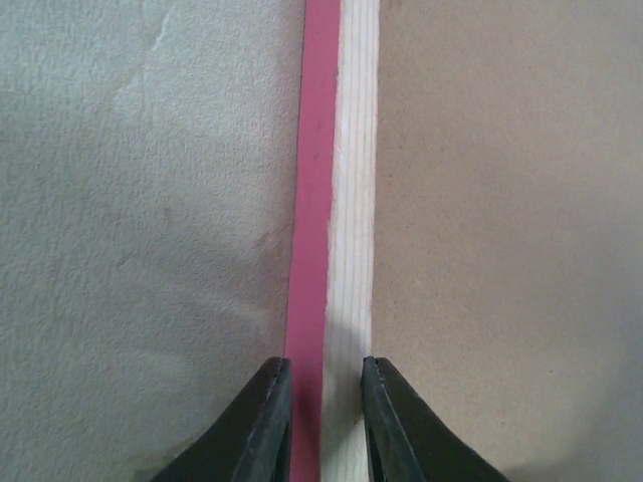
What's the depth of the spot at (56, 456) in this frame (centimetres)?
7.7 cm
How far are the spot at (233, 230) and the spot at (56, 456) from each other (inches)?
2.4 in
